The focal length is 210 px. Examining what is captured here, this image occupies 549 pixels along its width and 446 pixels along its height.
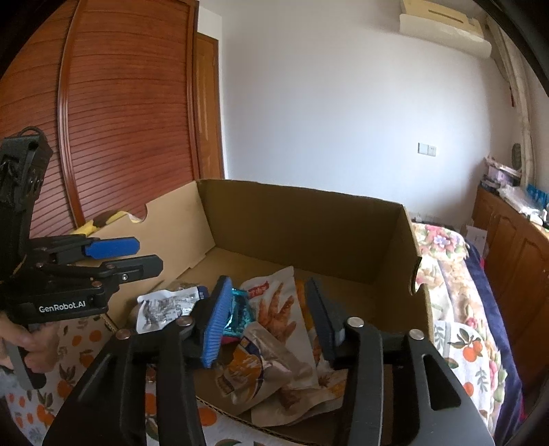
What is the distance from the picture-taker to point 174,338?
0.065 m

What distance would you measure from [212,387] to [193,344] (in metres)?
0.136

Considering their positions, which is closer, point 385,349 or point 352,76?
point 385,349

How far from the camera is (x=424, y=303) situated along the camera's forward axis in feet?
0.293

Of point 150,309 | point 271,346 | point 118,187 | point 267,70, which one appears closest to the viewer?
point 271,346

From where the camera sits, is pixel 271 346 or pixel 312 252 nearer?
pixel 271 346

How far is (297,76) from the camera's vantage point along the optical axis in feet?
4.930

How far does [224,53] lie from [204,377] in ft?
8.142

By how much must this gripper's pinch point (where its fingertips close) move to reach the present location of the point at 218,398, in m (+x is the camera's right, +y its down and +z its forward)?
(-0.046, 0.117, 0.010)

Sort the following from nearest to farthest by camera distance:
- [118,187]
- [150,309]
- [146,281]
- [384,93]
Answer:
[150,309], [146,281], [118,187], [384,93]

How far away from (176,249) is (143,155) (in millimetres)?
726

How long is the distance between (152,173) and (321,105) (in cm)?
144.2

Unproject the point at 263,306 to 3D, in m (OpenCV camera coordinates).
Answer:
(-0.006, 0.084, 0.214)

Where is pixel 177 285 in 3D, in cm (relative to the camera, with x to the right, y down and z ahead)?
(-11.9, 7.6, 25.1)

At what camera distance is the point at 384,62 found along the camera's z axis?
1139 mm

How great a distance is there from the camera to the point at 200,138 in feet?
3.515

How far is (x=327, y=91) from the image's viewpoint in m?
1.471

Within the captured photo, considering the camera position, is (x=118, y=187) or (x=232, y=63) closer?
(x=118, y=187)

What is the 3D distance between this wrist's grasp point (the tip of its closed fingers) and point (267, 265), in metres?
0.203

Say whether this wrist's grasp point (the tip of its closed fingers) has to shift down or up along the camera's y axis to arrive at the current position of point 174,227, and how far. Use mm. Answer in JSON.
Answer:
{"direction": "up", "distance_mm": 36}

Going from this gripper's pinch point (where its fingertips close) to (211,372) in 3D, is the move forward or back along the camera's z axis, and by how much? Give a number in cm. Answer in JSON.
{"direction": "forward", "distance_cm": 3.6}

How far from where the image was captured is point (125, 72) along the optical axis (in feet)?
1.800

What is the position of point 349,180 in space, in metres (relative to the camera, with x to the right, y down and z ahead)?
(0.704, -0.411, 1.729)

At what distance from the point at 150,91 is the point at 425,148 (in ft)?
6.313

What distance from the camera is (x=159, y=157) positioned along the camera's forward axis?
869 mm

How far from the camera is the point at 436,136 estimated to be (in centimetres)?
120.8

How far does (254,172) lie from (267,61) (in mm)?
1144
